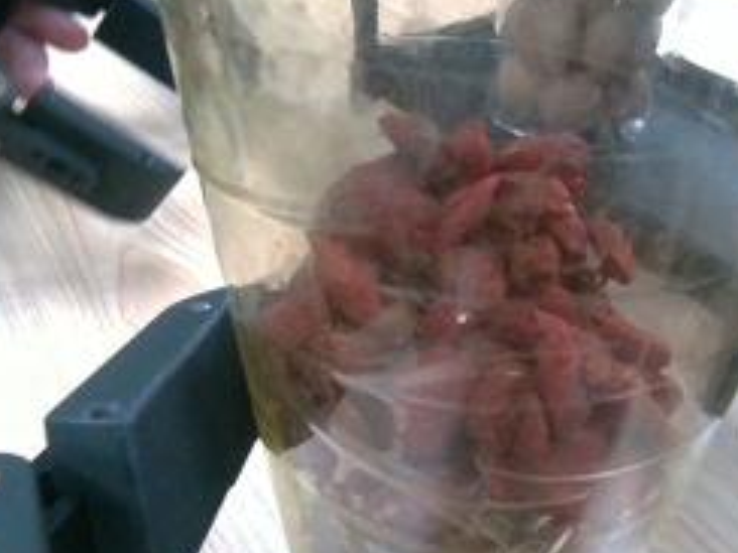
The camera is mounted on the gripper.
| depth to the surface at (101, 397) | 7.2 cm |
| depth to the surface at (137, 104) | 28.6 cm |
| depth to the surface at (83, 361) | 17.7 cm |
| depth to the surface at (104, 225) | 21.9 cm |
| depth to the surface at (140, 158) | 19.6 cm |
